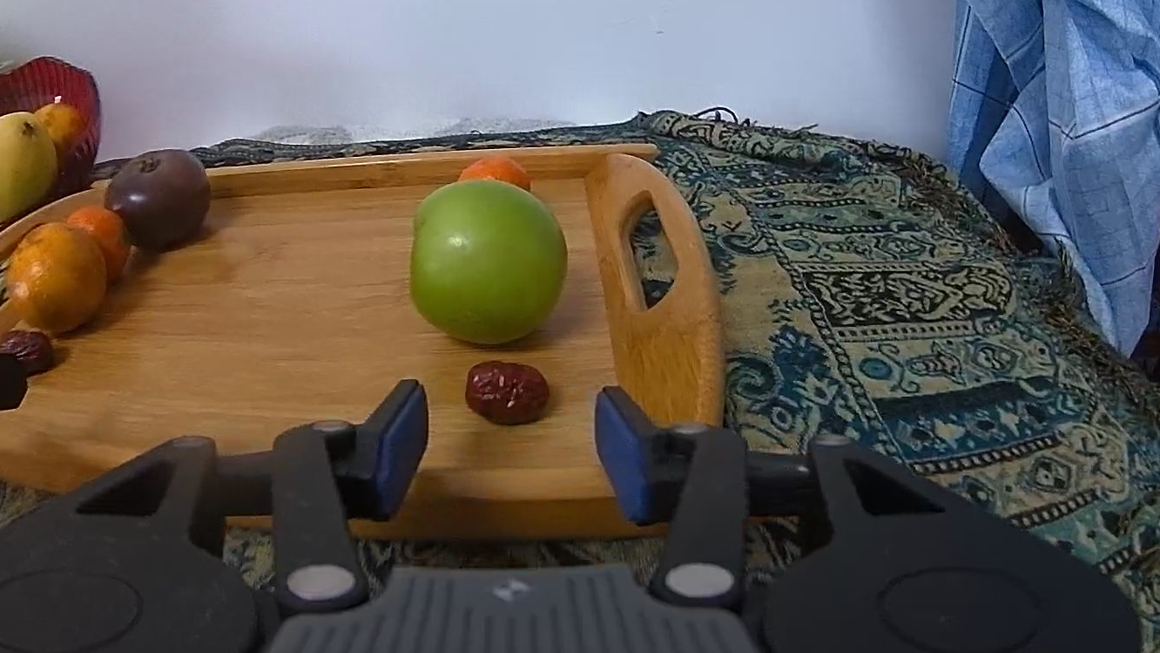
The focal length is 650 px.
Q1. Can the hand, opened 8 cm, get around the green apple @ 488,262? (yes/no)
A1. Yes.

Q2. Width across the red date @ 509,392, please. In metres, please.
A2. About 0.03 m, judging by the image.

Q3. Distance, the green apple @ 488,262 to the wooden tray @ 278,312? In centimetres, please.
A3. Looks like 11 cm.

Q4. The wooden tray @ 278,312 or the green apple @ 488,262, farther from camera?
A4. The wooden tray is further.

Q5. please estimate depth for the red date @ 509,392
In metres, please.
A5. About 0.20 m.

